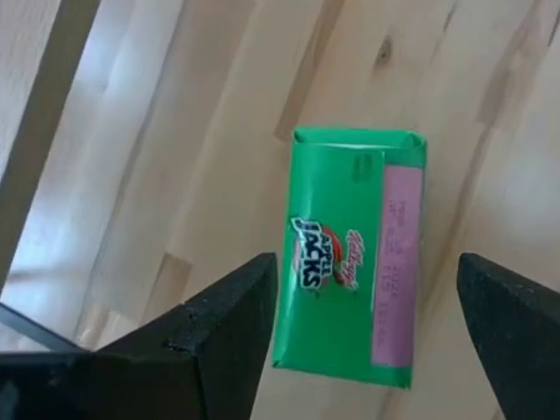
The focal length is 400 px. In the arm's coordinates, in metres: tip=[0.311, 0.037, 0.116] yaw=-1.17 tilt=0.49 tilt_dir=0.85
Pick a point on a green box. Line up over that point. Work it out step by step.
Green box: at (352, 267)
Going straight down, the gripper lands at: (369, 270)
Error right in the picture ≈ -0.005 m
Error up in the picture ≈ 0.001 m
Picture right, in the arm's axes = (cos(yaw), sin(yaw)) = (cos(-1.17), sin(-1.17)) = (0.390, -0.921)
Picture up, in the arm's axes = (-sin(yaw), cos(yaw)) = (0.921, 0.390)
Move = error right * picture right + error up * picture up = -0.005 * (0.390, -0.921) + 0.001 * (0.921, 0.390) = (-0.001, 0.005) m
New position = tip + move = (0.311, 0.037) + (-0.001, 0.005) = (0.310, 0.042) m
Length of the move = sqrt((-0.001)^2 + 0.005^2) = 0.005 m
Lined up already (within 0.02 m)? 0.005 < 0.02, so yes
